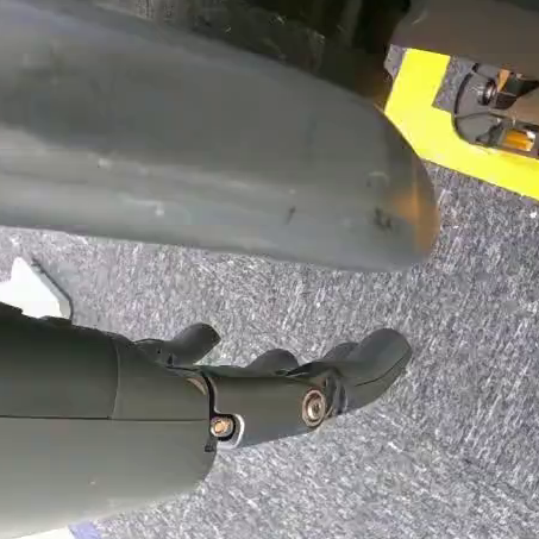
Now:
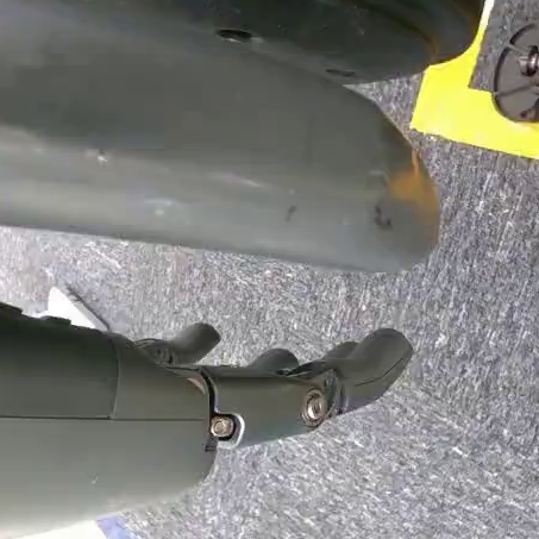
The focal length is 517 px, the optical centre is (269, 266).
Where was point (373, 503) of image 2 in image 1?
[311, 489]
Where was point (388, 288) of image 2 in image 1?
[342, 289]
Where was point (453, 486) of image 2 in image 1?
[386, 477]
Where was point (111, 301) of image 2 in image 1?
[75, 276]
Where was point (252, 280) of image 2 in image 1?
[215, 268]
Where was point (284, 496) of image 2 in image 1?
[230, 477]
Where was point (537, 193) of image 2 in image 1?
[484, 213]
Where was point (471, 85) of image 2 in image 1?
[435, 104]
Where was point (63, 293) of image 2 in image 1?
[27, 263]
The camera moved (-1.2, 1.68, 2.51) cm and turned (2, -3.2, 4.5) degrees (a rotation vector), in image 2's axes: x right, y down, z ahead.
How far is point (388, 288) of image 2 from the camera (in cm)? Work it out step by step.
In image 1: (342, 289)
Lens distortion: small
Corrected for the turn = (342, 289) rotated by (-2, 3.2, -4.5) degrees = (374, 300)
Parallax in x = 374 - 388 = -14 px
Pixels from centre = 374 - 269 = 105 px
Depth = (focal length * move right - pixels from centre * move ahead) / parallax = (517 * (-1.2) - 105 * 2.51) / (-14) = (-620.4 - 263.55) / (-14) = -883.95 / (-14) = 63.1 cm
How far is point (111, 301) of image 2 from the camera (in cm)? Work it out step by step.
In image 1: (75, 276)
Lens distortion: small
Corrected for the turn = (75, 276) rotated by (-2, 3.2, -4.5) degrees = (109, 308)
Parallax in y = 308 - 301 = 7 px, too small to triangulate
Depth by eye ~ 109.8 cm
